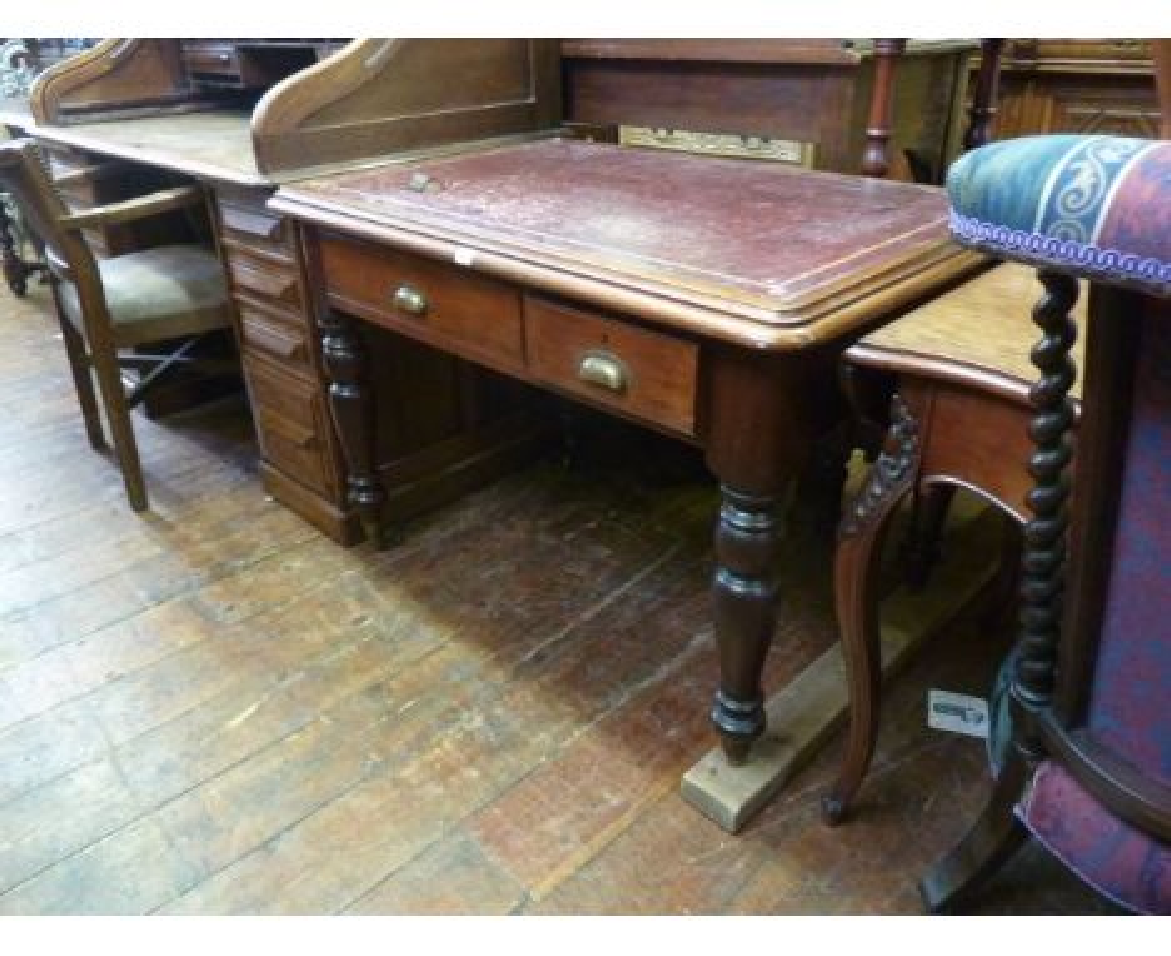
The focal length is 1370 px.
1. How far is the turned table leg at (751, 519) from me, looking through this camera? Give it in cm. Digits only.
209
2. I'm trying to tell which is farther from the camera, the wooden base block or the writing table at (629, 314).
wooden base block
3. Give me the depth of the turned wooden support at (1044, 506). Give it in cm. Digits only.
166
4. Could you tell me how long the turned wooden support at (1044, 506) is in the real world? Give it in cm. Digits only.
57
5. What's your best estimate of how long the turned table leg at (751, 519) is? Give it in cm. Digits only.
61
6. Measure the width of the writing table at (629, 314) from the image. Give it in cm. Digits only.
97
